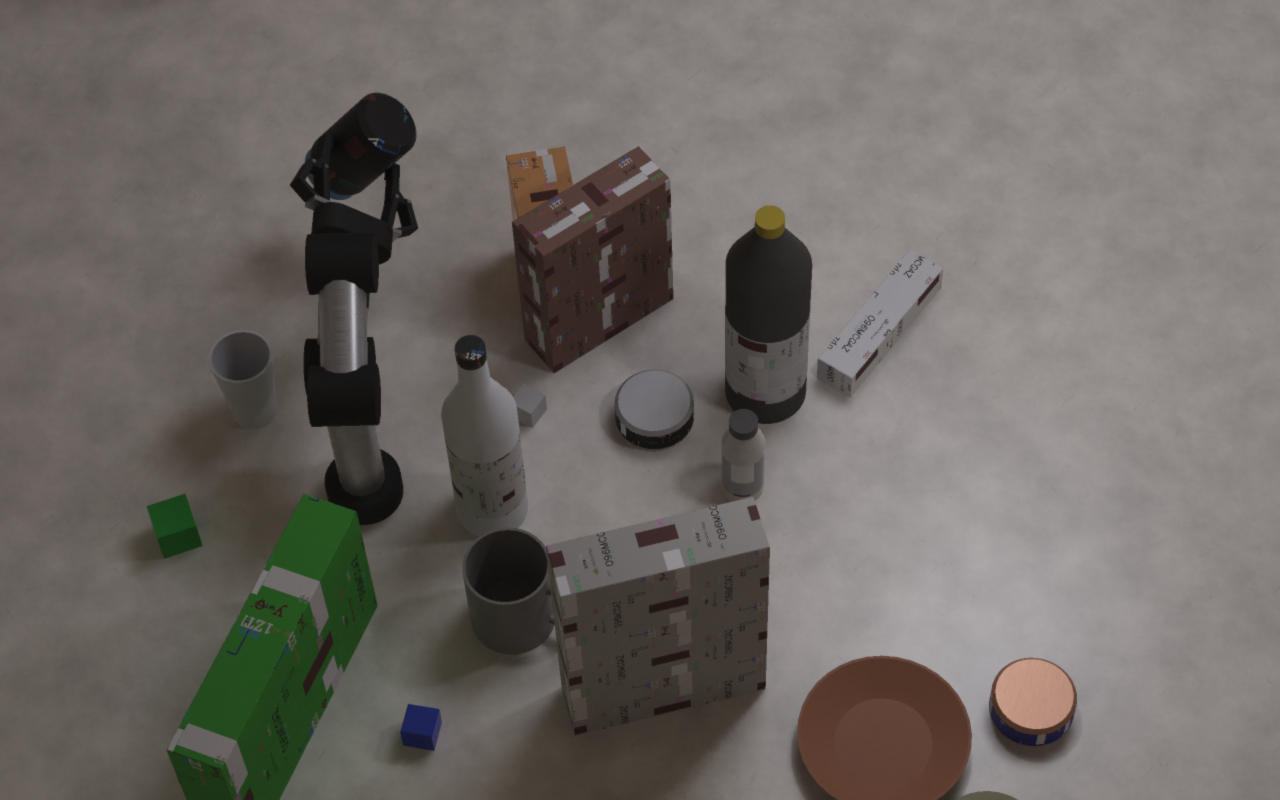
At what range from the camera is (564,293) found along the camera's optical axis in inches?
110.11

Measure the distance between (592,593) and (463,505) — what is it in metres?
0.358

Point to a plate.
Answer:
(884, 731)

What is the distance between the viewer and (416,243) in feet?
9.852

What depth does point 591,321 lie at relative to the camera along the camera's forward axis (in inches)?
113.10

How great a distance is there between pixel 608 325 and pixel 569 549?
50.5 centimetres

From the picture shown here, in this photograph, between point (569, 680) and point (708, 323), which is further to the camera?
point (708, 323)

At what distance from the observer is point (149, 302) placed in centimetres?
296.8

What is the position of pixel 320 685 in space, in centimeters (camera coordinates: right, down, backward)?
(-31.8, 28.4, -264.7)

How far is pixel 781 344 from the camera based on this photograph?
8.974ft

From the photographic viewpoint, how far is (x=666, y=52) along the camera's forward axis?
3.146 metres

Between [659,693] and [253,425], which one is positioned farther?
[253,425]

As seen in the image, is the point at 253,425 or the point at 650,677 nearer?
the point at 650,677

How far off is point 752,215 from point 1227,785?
2.757 feet

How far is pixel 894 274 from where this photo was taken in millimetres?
2915

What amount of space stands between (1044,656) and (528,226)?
2.251ft

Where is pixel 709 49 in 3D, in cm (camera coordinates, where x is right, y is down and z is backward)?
(8.2, -41.5, -314.7)

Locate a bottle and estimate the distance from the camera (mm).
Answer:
(767, 319), 2694 mm

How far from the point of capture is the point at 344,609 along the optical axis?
8.684 ft
